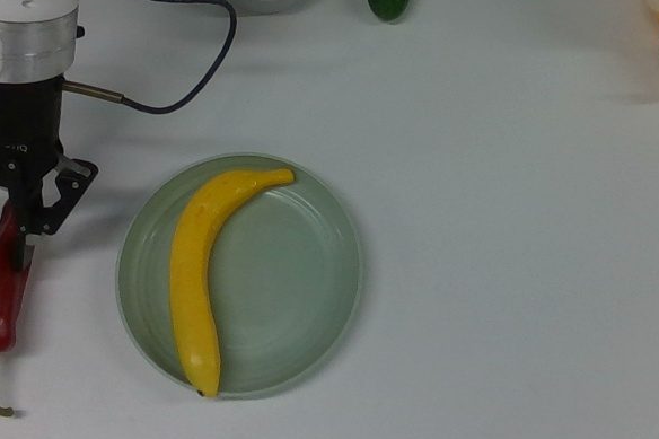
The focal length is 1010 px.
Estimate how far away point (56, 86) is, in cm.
73.0
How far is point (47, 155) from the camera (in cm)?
73.9
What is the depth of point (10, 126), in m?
0.705
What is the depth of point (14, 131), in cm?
70.7
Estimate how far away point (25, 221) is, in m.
0.765
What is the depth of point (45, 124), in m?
0.723
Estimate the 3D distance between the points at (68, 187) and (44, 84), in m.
0.085
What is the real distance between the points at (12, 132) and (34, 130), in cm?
1.5
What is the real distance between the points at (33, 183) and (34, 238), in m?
0.053
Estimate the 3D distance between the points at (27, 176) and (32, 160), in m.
0.015
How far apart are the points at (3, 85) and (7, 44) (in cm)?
5.1
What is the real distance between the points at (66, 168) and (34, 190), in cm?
4.2
